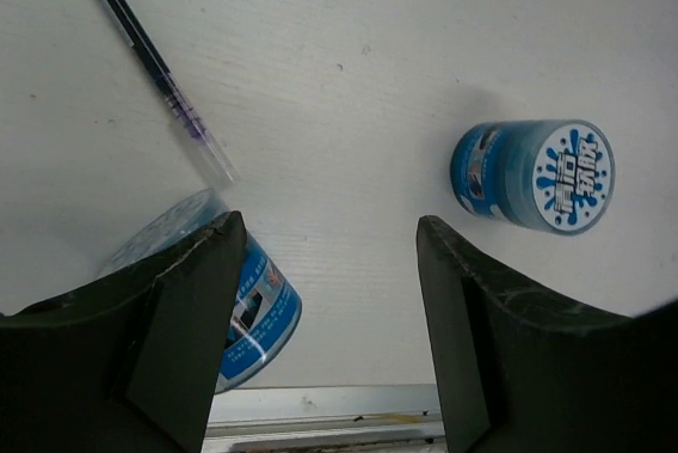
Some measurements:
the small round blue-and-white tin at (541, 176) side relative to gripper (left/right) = Right.
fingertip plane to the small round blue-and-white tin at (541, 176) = 0.072 m.
